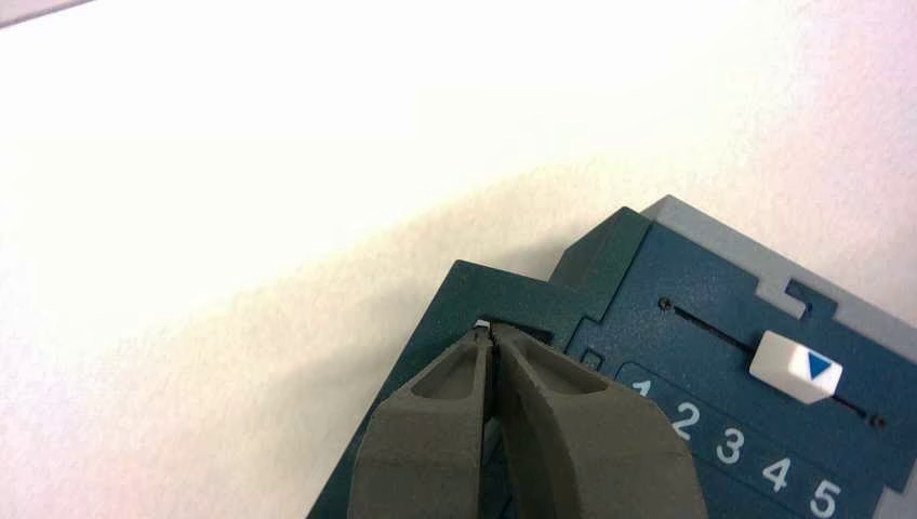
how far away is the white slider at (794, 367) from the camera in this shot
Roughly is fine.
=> 13 cm
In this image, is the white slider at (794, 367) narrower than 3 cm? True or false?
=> true
